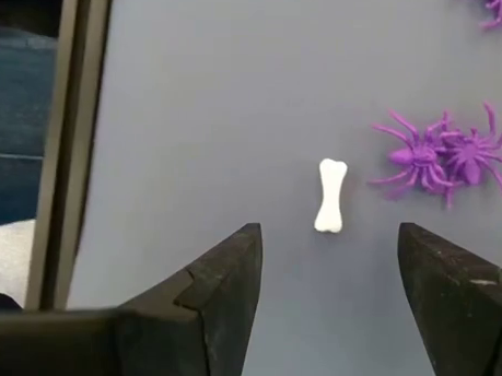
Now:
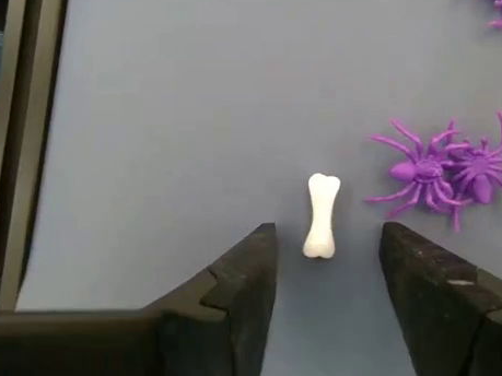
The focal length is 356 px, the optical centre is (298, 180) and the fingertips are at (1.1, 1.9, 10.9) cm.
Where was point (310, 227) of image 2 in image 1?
[320, 206]
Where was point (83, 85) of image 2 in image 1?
[126, 85]
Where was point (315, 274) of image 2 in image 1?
[325, 249]
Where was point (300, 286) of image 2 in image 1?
[310, 260]
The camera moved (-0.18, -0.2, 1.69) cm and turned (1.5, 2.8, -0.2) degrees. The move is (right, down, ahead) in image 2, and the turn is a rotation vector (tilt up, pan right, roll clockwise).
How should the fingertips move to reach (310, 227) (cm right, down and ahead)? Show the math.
Same point in image 1: (320, 206)
Lens distortion: small
With the camera's turn undone = (320, 206) rotated by (-1.5, -2.8, 0.2) degrees = (302, 215)
Shift in y = 215 - 227 = -12 px
Pixels from centre = 215 - 180 = 35 px
Depth = (focal length * move down - pixels from centre * move ahead) / shift = (356 * (-0.2) - 35 * 1.69) / (-12) = (-71.2 - 59.15) / (-12) = -130.35 / (-12) = 10.9 cm
Right of the camera = (x - centre x) * depth / focal length = (310 - 298) * 10.9 / 356 = 0.4 cm
Down from the camera = (y - centre y) * depth / focal length = (227 - 180) * 10.9 / 356 = 1.4 cm
Offset = (right, down, depth) - fingertips = (0.4, 1.4, 10.9) - (1.1, 1.9, 10.9) = (-0.7, -0.5, 0.0) cm
Between the fingers? yes
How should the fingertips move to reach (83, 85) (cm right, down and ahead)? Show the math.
Same point in image 1: (126, 85)
Lens distortion: small
With the camera's turn undone = (126, 85) rotated by (-1.5, -2.8, 0.2) degrees = (106, 92)
Shift in x = 106 - 83 = 23 px
Pixels from centre = 106 - 298 = -192 px
Depth = (focal length * move right - pixels from centre * move ahead) / shift = (356 * (-0.18) - (-192) * 1.69) / 23 = (-64.08 - (-324.48)) / 23 = 260.4 / 23 = 11.3 cm
Right of the camera = (x - centre x) * depth / focal length = (83 - 298) * 11.3 / 356 = -6.8 cm
Down from the camera = (y - centre y) * depth / focal length = (85 - 180) * 11.3 / 356 = -3.0 cm
Offset = (right, down, depth) - fingertips = (-6.8, -3.0, 11.3) - (1.1, 1.9, 10.9) = (-7.9, -4.9, 0.4) cm
Between the fingers? no
